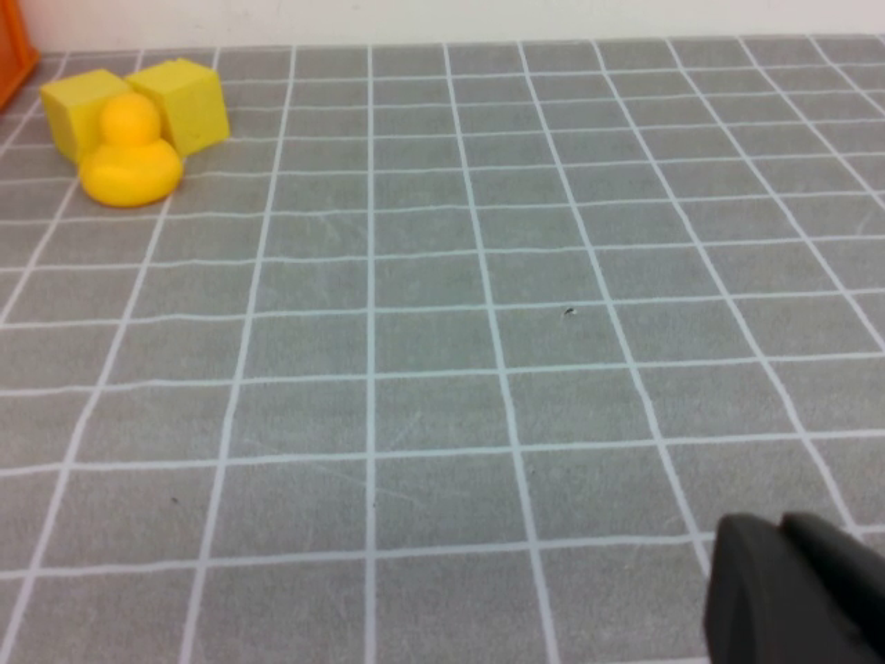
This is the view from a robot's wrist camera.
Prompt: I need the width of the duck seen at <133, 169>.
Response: It measures about 0.043 m.

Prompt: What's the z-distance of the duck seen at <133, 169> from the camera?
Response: Depth: 0.404 m.

